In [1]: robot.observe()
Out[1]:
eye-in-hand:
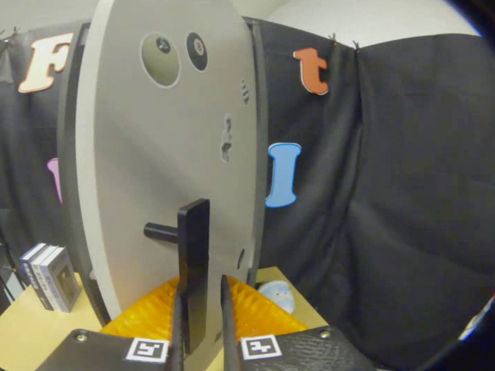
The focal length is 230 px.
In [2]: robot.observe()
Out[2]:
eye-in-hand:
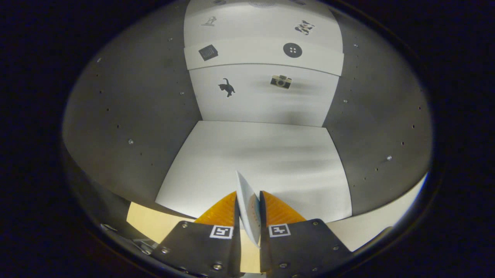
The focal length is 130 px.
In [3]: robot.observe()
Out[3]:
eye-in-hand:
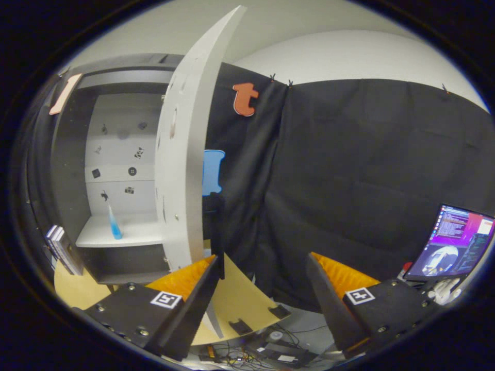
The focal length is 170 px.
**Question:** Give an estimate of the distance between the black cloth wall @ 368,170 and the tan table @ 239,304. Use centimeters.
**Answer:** 92.3 centimeters

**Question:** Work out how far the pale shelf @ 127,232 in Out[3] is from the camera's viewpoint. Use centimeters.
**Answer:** 48.2 centimeters

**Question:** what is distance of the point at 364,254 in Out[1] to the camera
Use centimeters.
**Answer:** 109.1 centimeters

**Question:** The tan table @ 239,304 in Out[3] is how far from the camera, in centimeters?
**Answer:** 52.4 centimeters

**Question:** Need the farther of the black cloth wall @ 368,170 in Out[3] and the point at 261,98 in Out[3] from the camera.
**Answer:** The point at 261,98 in Out[3]

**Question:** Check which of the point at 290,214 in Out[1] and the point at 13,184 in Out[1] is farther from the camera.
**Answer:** The point at 290,214 in Out[1]

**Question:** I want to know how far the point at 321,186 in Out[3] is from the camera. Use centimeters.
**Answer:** 90.8 centimeters

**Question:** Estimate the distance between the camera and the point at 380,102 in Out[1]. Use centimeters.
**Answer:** 95.2 centimeters

